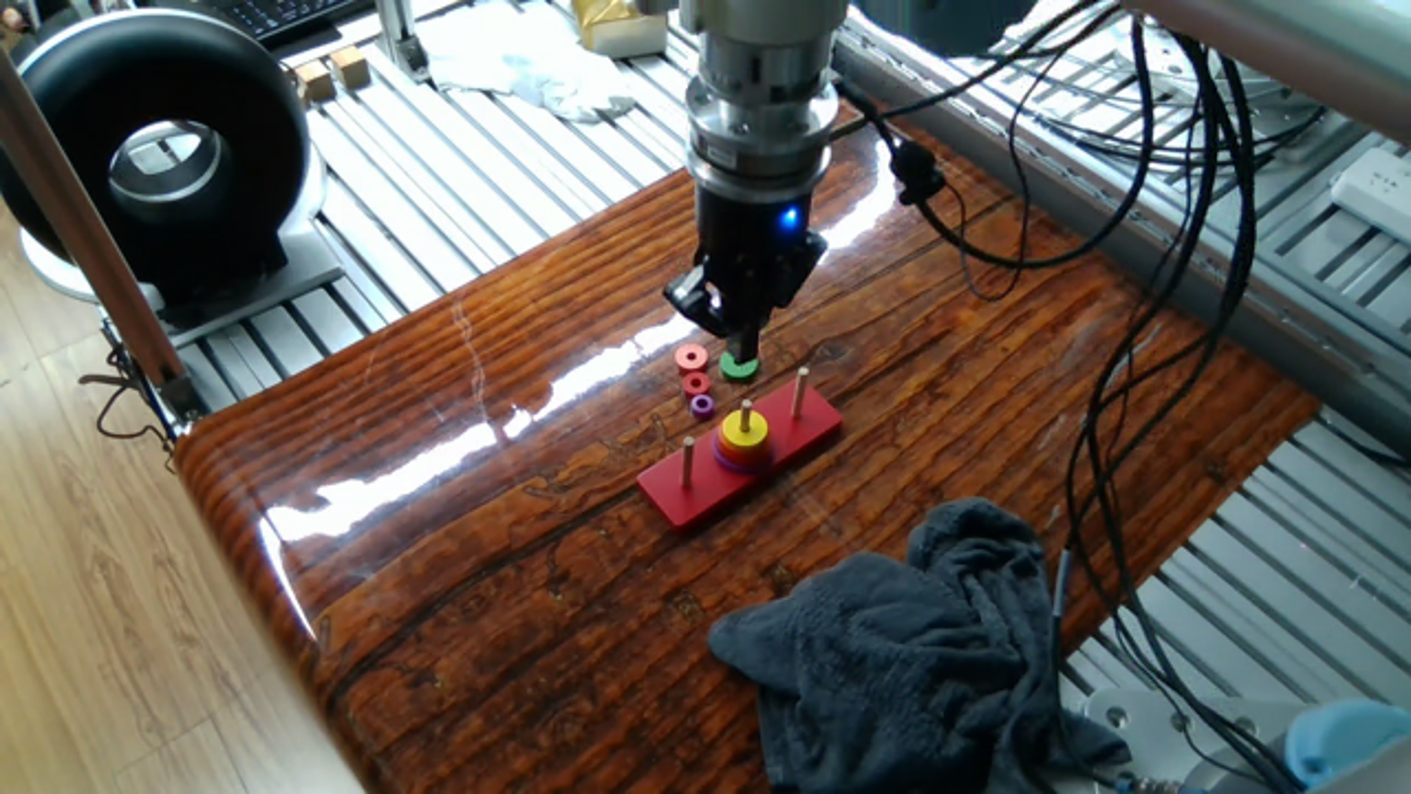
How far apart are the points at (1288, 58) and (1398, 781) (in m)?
0.26
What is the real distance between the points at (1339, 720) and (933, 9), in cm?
44.5
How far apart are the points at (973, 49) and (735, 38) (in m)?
0.15
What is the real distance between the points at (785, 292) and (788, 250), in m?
0.05
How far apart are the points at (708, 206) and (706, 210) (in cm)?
0.5
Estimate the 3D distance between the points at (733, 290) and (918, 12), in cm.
28.7
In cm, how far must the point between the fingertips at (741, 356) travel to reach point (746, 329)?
4.3
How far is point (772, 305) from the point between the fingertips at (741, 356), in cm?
5.0
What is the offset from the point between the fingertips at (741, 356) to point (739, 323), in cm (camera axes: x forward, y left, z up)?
-4.8, 0.3, 2.1
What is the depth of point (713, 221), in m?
0.63
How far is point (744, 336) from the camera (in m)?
0.72
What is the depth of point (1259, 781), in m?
0.57
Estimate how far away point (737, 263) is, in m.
0.66
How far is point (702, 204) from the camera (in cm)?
63.5
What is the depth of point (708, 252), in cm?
65.1
